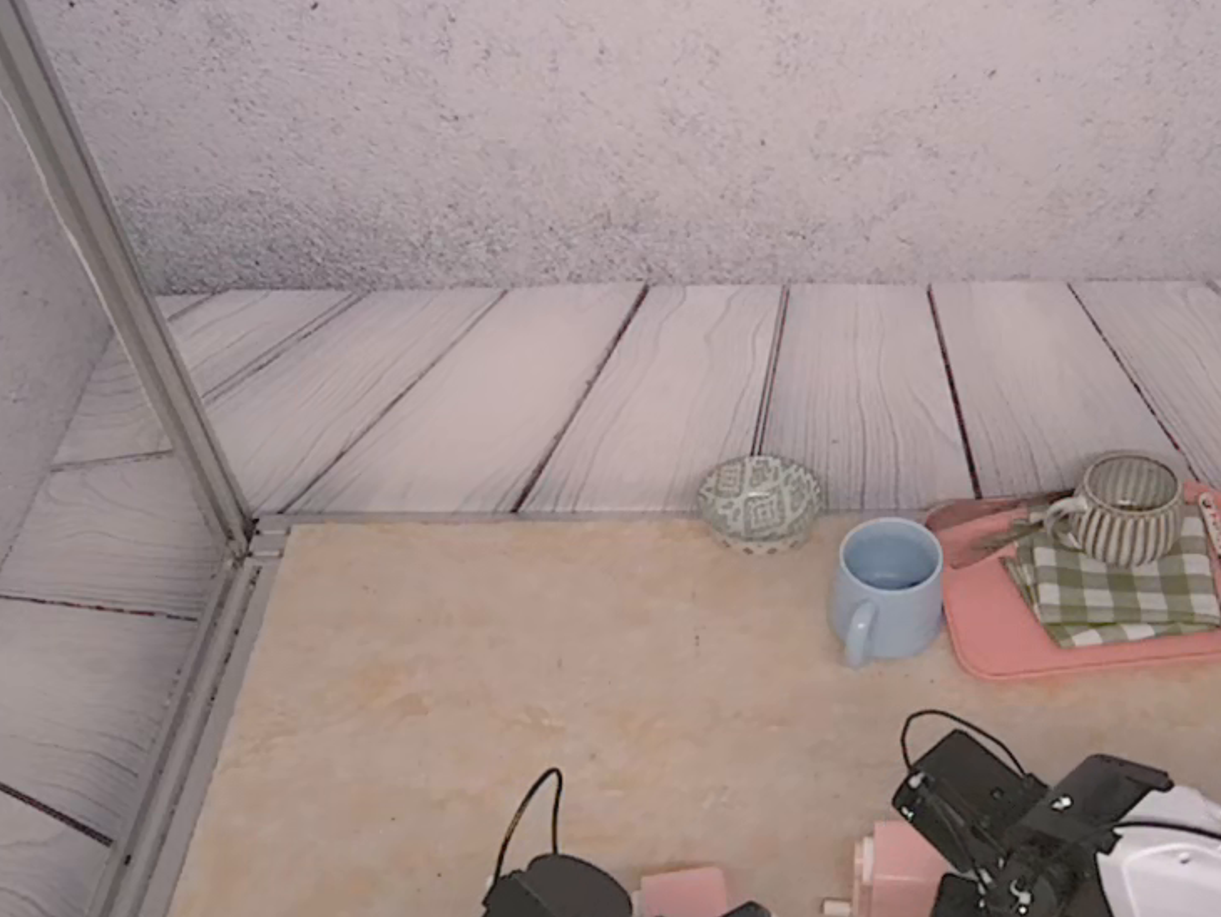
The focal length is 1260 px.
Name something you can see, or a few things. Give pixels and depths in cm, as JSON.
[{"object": "pink serving tray", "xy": [989, 631], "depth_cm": 114.0}, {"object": "green checkered cloth", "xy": [1077, 601], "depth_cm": 114.7}]
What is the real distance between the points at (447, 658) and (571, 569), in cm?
15.1
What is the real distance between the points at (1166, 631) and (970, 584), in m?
0.179
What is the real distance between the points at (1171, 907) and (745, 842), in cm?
47.1
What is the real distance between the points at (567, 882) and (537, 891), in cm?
2.2
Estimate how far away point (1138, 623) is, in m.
1.130
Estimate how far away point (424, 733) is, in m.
1.084
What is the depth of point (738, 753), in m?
1.077
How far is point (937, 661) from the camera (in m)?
1.122
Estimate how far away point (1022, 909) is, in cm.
65.2
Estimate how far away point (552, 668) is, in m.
1.122
